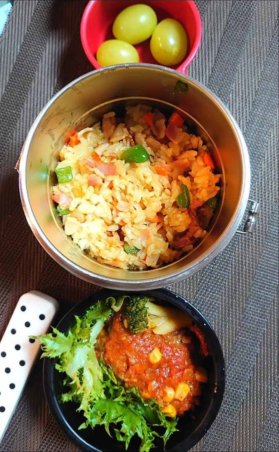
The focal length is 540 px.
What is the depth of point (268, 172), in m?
0.383
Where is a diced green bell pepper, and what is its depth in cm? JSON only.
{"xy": [135, 154], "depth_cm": 32.7}
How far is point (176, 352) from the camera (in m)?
0.351
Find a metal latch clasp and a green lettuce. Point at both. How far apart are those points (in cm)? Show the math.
Metal latch clasp: pixel (250, 218), depth ≈ 32.3 cm
Green lettuce: pixel (102, 381), depth ≈ 35.0 cm
Offset across the image ≈ 13.9 cm
Depth offset = 35.0 − 32.3 = 2.7 cm
Total distance = √(offset across the image² + depth offset²) = √(13.9² + 2.7²) = 14.2 cm
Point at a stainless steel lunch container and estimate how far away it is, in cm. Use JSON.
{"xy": [84, 114], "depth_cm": 33.1}
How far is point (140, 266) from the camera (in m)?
0.325
